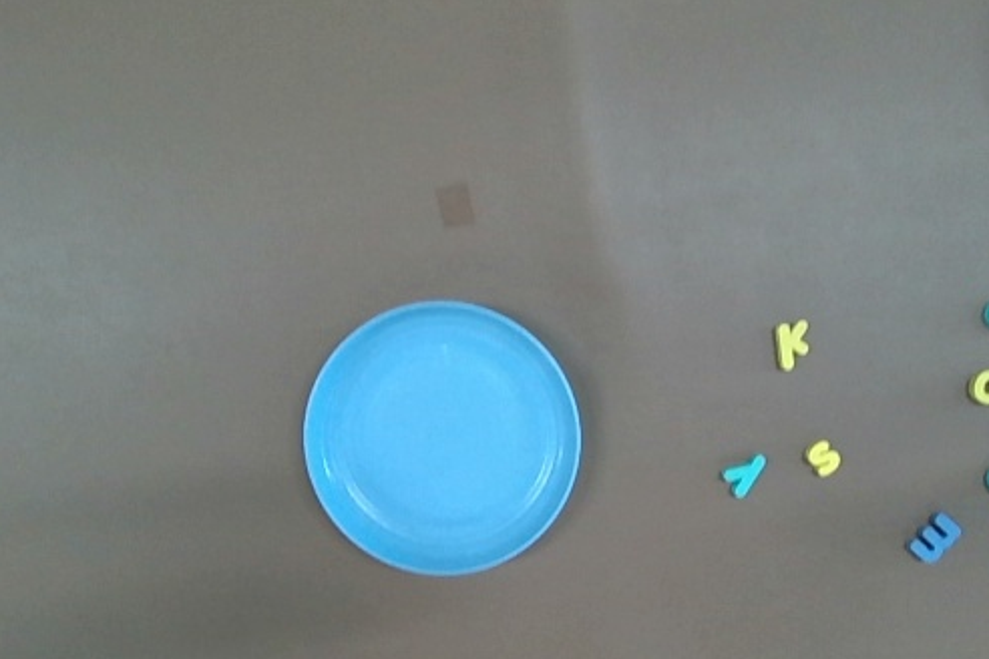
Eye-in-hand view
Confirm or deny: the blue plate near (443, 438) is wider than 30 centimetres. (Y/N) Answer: N.
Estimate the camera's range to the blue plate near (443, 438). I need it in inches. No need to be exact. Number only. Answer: 23
